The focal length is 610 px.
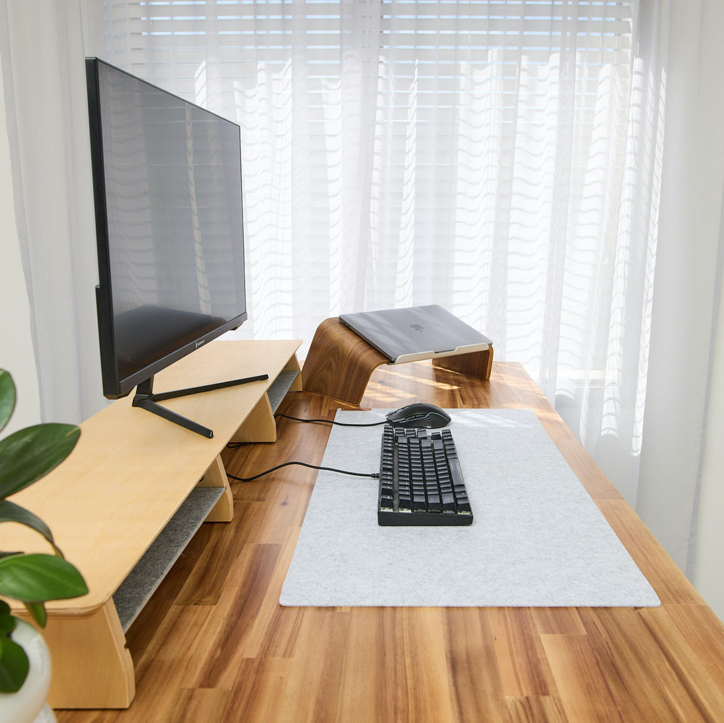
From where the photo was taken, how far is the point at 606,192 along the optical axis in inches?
88.5

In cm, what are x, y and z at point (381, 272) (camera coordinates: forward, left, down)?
(234, -8, -34)

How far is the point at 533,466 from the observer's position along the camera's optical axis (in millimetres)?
1059

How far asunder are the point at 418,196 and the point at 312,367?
105 centimetres

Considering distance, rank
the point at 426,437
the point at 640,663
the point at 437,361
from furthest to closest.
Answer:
1. the point at 437,361
2. the point at 426,437
3. the point at 640,663

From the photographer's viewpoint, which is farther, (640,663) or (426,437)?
(426,437)

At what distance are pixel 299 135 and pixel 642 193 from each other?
126 cm

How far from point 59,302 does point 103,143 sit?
167 cm

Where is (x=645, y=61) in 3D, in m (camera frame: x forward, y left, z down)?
(2.15, -1.00, -1.06)

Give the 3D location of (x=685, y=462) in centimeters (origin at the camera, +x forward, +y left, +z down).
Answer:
(232, -123, 38)

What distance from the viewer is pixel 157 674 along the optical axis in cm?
60

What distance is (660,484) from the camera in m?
2.38

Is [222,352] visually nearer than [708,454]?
Yes

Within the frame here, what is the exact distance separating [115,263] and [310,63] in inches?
66.6

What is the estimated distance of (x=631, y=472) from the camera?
242 centimetres

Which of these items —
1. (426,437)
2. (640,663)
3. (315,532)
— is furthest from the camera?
(426,437)

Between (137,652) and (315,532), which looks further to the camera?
(315,532)

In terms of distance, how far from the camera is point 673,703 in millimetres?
558

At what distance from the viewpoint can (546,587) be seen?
2.35 ft

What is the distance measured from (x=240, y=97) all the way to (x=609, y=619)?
6.99 ft

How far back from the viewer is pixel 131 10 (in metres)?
2.17

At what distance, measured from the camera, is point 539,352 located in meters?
2.44

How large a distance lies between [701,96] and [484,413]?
5.06ft
